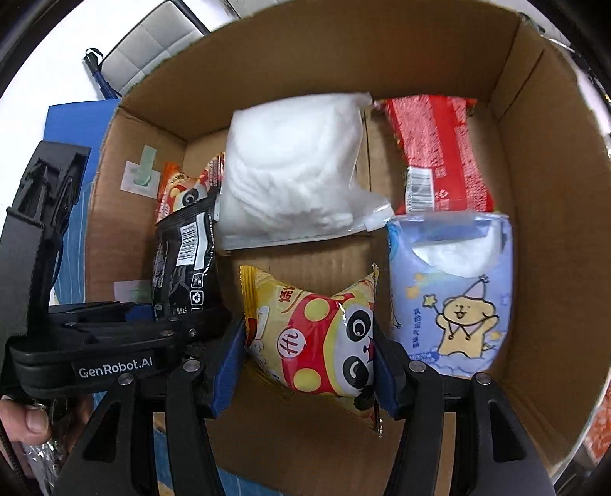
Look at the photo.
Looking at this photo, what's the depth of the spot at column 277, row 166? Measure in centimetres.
12
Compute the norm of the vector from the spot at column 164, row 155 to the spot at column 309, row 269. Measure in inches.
8
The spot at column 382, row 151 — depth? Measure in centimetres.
15
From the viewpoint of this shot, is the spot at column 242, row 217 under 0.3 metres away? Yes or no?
Yes.
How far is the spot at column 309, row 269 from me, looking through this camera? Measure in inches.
7
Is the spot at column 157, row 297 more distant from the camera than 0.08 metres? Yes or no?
Yes.
